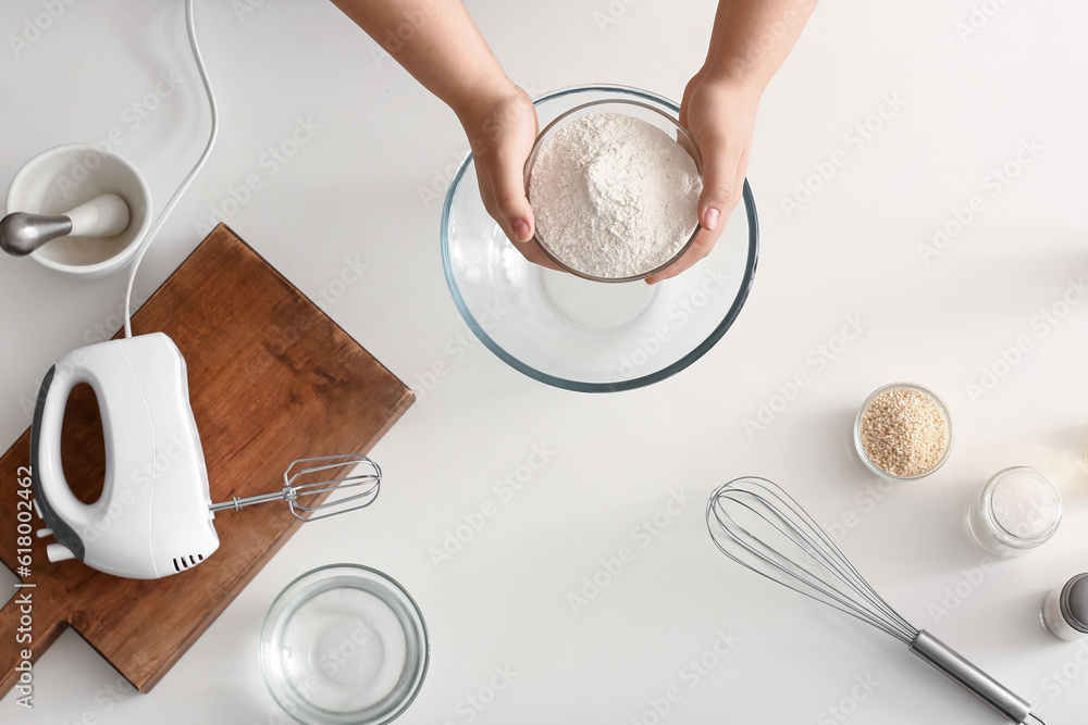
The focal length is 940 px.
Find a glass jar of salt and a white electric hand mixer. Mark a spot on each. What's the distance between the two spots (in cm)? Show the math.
Glass jar of salt: at (1015, 512), depth ≈ 68.5 cm
White electric hand mixer: at (155, 466), depth ≈ 63.7 cm
Difference in the image plane ≈ 60.7 cm
Depth difference = 68.5 - 63.7 = 4.8 cm
Total distance = √(difference in the image plane² + depth difference²) = √(60.7² + 4.8²) = 60.9 cm
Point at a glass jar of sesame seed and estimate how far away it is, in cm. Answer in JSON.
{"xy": [903, 432], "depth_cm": 68.7}
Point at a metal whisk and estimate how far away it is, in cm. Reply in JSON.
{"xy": [318, 490], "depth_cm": 67.2}
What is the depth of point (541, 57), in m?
0.724
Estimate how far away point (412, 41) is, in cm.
57.3
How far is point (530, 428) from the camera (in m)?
0.711
